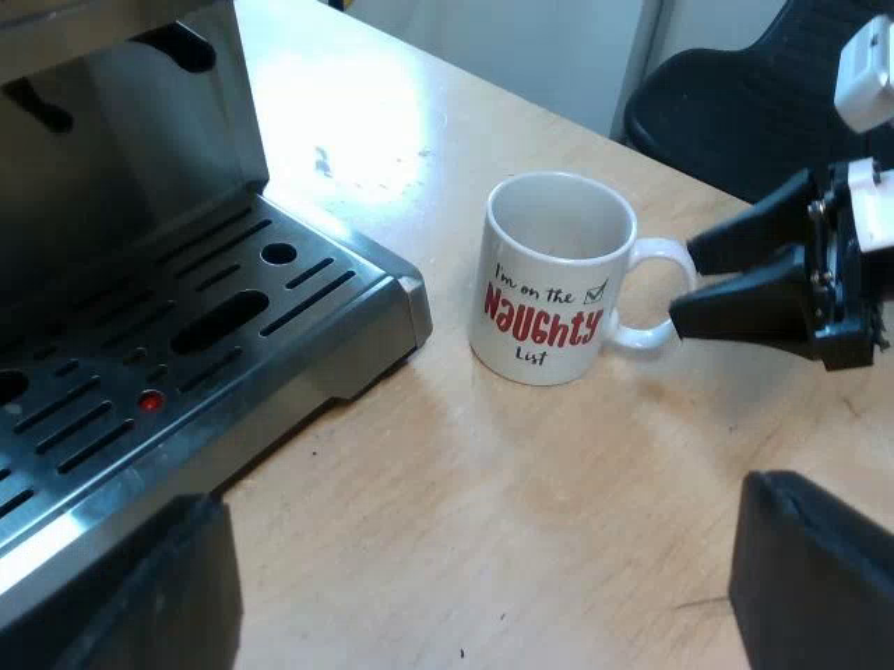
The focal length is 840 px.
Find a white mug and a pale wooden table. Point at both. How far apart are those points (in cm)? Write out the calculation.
White mug: at (548, 279), depth ≈ 41.9 cm
Pale wooden table: at (559, 503), depth ≈ 43.2 cm
Offset in the image plane ≈ 11.3 cm
Depth offset = 43.2 - 41.9 = 1.3 cm
Straight-line distance = √(offset in the image plane² + depth offset²) = √(11.3² + 1.3²) = 11.4 cm
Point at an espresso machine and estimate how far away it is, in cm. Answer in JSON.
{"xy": [133, 196], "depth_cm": 43.1}
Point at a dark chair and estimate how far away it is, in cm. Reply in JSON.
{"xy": [727, 98], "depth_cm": 113.0}
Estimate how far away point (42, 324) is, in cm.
40.5
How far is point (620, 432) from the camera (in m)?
0.470
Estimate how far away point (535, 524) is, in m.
0.421
